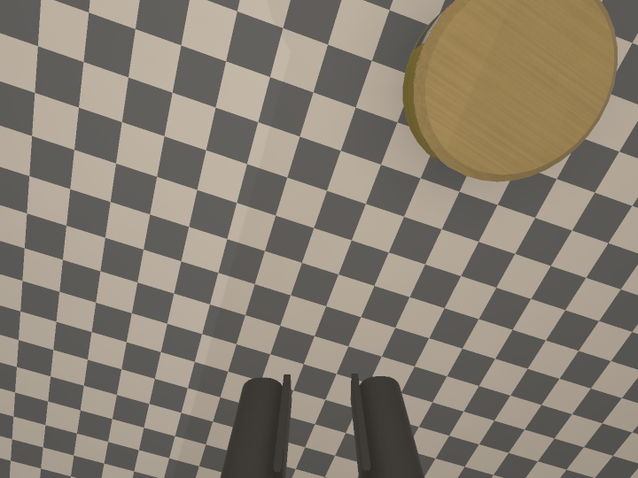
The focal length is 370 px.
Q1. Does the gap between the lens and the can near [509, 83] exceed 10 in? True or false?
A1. false

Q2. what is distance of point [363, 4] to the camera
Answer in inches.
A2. around 7.1 in

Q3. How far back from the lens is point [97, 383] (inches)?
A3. around 10.3 in

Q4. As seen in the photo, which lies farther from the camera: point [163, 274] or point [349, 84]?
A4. point [163, 274]

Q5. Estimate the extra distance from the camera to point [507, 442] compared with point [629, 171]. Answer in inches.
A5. around 2.6 in

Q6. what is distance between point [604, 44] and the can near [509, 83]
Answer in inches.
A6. around 1.5 in

